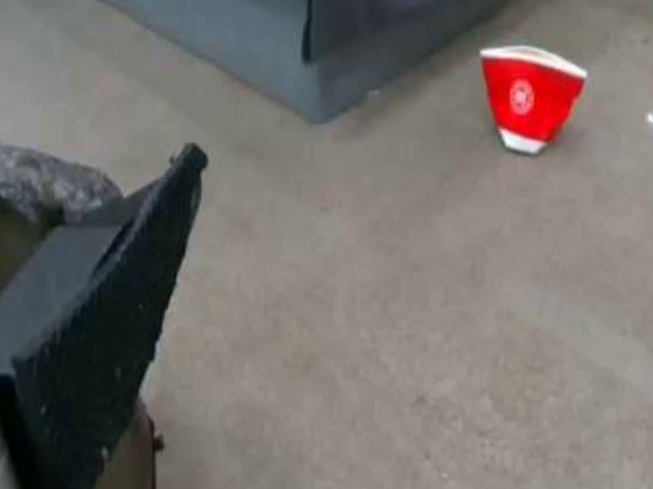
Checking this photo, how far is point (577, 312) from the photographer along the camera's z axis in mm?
598

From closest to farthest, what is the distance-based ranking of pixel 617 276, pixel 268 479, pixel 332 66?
1. pixel 268 479
2. pixel 617 276
3. pixel 332 66

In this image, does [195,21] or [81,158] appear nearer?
[81,158]

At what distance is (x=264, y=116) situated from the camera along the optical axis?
0.948 meters

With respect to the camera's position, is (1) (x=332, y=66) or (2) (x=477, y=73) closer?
(1) (x=332, y=66)

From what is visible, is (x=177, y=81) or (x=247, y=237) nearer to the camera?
(x=247, y=237)

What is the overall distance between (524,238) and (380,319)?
0.675ft

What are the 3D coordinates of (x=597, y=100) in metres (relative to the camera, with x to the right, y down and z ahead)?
(0.448, -0.178, 0.874)

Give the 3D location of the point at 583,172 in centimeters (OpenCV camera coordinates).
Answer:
(36.4, -7.6, 75.6)

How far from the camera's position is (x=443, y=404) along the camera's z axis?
0.547 meters

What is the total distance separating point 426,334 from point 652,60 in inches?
26.34

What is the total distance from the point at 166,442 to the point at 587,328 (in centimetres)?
43.8

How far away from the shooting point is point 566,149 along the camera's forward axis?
79.8cm

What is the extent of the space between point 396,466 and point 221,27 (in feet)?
2.275

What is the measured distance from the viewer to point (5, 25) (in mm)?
1322

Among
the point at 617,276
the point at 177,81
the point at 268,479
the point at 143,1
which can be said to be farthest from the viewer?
the point at 143,1

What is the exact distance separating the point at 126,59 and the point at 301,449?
0.825 m

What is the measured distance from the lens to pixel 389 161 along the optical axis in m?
0.825

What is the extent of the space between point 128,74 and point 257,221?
1.587 ft

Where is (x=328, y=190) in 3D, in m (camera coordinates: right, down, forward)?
(0.005, -0.057, 0.795)

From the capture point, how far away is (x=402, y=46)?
0.949 meters

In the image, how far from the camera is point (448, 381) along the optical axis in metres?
0.565

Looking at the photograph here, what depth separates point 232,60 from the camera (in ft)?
3.348
